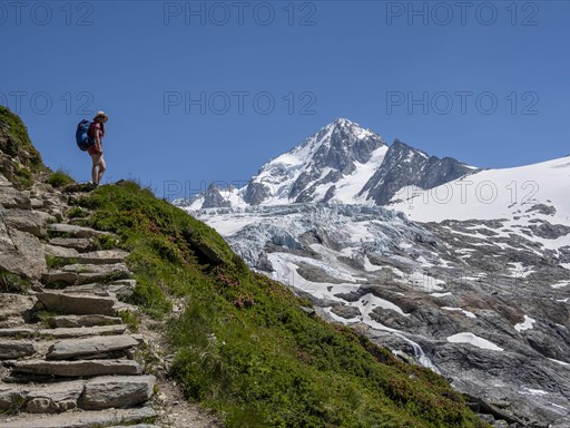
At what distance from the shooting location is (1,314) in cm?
998

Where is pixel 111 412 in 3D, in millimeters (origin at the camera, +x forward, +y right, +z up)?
(7805, -2652, -3044)

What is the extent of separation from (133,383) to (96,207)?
10.9m

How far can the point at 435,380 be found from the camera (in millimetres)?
24569

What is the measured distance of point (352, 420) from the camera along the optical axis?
10724 millimetres

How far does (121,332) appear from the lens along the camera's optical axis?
10019 mm

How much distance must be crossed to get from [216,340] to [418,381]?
1326 centimetres

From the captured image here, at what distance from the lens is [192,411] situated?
342 inches

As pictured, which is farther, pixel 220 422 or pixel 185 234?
pixel 185 234

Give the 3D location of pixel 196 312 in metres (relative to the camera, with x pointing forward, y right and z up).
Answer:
(11.92, -2.06, -2.30)

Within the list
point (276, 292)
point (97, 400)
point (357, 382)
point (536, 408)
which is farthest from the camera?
point (536, 408)

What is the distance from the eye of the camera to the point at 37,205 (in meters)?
16.3

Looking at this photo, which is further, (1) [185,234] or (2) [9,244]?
(1) [185,234]

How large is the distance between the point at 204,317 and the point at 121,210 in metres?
7.62

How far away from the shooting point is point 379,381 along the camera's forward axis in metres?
17.8

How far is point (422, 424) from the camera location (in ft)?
54.0

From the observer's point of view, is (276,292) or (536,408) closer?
(276,292)

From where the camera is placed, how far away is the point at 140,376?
8810mm

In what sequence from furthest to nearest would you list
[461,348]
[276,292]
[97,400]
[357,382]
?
[461,348], [276,292], [357,382], [97,400]

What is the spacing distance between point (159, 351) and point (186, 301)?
10.6ft

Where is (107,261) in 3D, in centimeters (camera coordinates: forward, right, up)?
(1352, -471, -126)

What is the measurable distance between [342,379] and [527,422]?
2243 cm

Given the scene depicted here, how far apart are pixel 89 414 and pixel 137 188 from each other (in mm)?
13828
